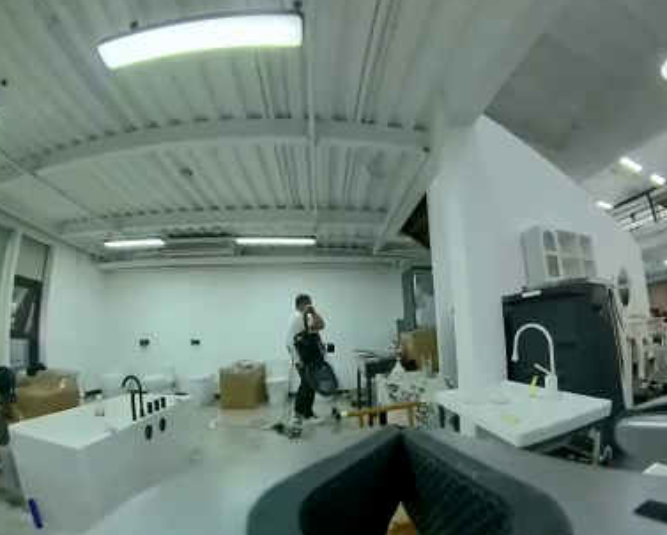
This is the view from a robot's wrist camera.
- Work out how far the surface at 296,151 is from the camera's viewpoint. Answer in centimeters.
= 261
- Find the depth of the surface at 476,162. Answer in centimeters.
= 162
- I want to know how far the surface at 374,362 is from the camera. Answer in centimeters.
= 238
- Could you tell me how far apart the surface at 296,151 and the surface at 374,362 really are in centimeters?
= 217
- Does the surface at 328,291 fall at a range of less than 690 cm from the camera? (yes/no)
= yes
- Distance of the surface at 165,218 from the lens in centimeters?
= 374
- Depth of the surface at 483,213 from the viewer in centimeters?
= 151
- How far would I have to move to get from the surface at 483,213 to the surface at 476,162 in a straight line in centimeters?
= 40
